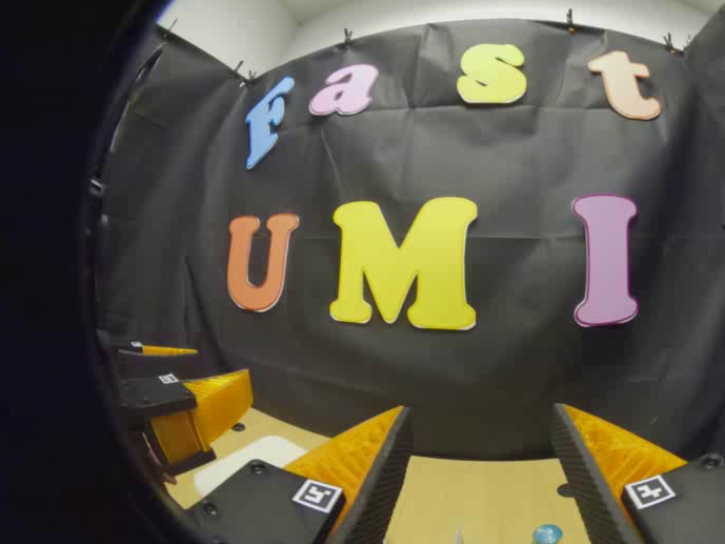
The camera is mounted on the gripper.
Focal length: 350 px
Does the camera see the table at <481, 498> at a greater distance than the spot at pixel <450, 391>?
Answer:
Nope
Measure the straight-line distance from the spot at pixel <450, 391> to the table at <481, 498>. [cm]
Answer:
The real-world distance between the spot at pixel <450, 391> and the table at <481, 498> is approximately 28.9 cm.
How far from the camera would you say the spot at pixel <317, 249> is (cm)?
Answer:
The range from the camera to the spot at pixel <317, 249> is 88.4 cm.
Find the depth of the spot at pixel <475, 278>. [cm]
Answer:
The range from the camera to the spot at pixel <475, 278> is 70.8 cm.
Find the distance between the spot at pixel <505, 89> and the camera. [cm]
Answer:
Measured from the camera, the spot at pixel <505, 89> is 69.4 cm away.
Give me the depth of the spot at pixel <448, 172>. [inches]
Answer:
The z-distance from the camera to the spot at pixel <448, 172> is 29.1 in.
